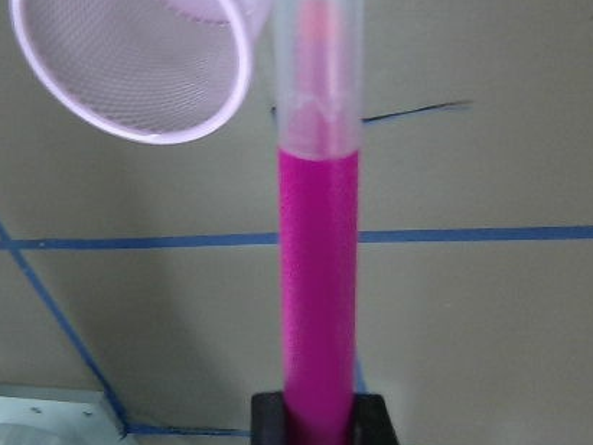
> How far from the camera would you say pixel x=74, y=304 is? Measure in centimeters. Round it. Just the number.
53
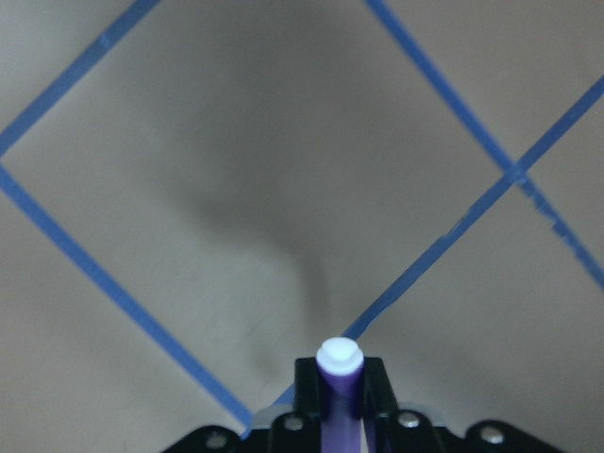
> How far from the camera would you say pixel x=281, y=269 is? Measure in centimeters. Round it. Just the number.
29
